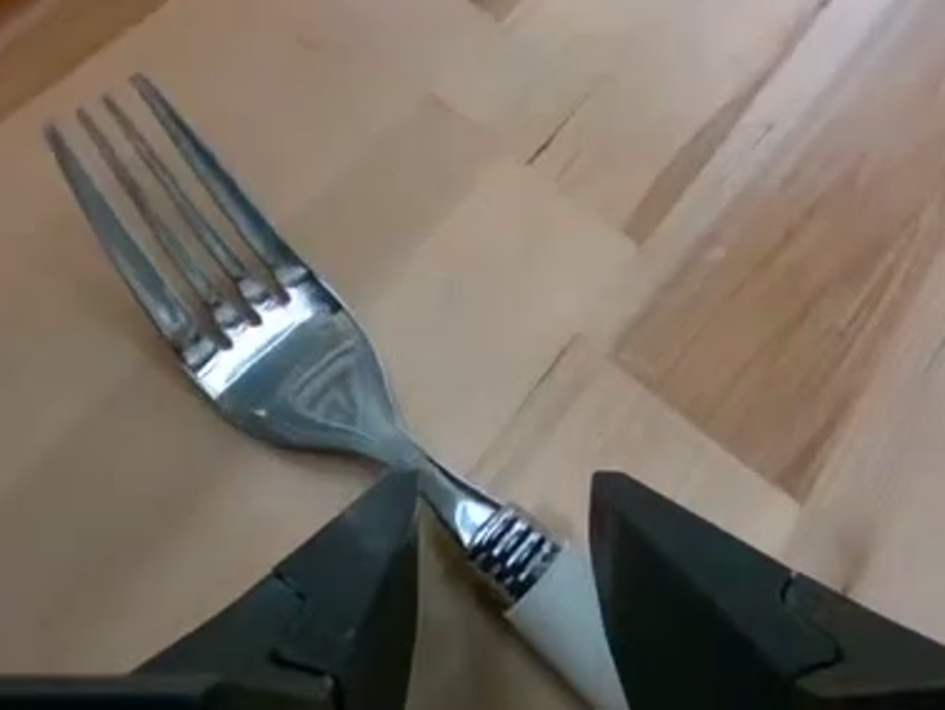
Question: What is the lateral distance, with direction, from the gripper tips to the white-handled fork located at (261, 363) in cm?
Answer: Probably 3.5 centimeters left.

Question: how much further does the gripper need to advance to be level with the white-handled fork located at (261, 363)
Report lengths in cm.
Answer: 1.1 centimeters or so.

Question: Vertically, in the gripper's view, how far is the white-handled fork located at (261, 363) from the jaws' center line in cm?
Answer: Offset is 1.7 centimeters up.

